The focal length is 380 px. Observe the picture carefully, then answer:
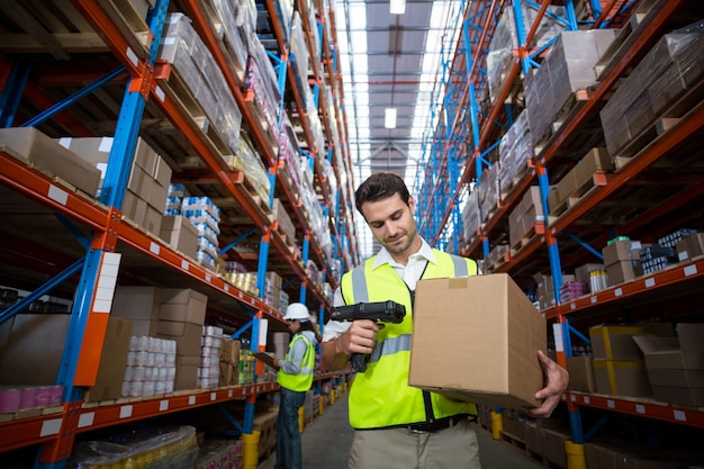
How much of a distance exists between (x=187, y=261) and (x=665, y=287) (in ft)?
12.6

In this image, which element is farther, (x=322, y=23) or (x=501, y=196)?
(x=322, y=23)

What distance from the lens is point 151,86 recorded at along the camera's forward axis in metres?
2.51

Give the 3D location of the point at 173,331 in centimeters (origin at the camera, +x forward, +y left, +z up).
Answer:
(301, 141, -77)

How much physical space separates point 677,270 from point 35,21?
460 cm

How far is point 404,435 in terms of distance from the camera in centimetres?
146

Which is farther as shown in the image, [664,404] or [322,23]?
[322,23]

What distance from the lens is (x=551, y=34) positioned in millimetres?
5969

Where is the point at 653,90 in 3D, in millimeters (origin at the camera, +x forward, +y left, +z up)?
(3105, -2468, 1176)

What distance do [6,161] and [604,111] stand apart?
4.61 metres

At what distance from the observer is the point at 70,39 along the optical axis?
235cm

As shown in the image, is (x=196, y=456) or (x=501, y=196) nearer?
(x=196, y=456)

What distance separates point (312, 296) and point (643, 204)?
8.34 meters

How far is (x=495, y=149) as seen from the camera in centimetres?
901

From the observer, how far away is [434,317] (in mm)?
1312

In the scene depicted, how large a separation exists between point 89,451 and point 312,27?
26.3ft

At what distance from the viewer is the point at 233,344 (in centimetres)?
399

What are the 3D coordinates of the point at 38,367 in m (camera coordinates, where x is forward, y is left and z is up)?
(2.04, 1.68, -0.71)

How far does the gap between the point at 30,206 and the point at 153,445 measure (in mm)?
1698

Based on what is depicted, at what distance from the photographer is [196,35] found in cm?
301

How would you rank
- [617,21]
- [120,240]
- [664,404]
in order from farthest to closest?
1. [617,21]
2. [664,404]
3. [120,240]

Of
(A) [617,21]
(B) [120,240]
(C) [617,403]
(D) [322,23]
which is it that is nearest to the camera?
(B) [120,240]

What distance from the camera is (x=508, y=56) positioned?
649 cm
